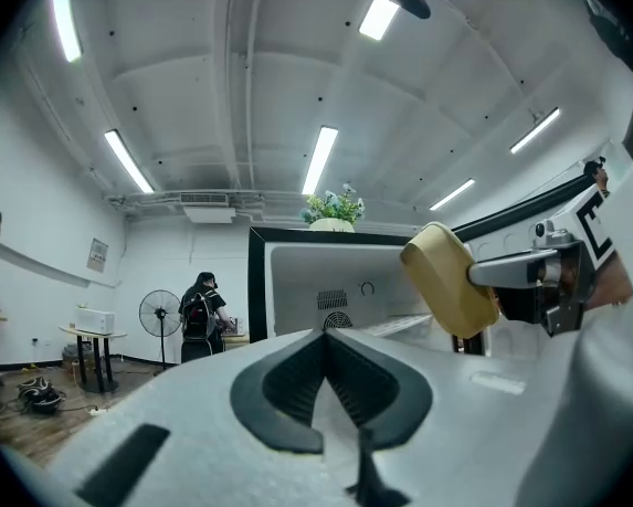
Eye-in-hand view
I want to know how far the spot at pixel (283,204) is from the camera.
11.8ft
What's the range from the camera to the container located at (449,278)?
0.5ft
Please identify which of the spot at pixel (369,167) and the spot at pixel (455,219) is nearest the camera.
the spot at pixel (369,167)
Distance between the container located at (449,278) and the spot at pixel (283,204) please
12.2ft
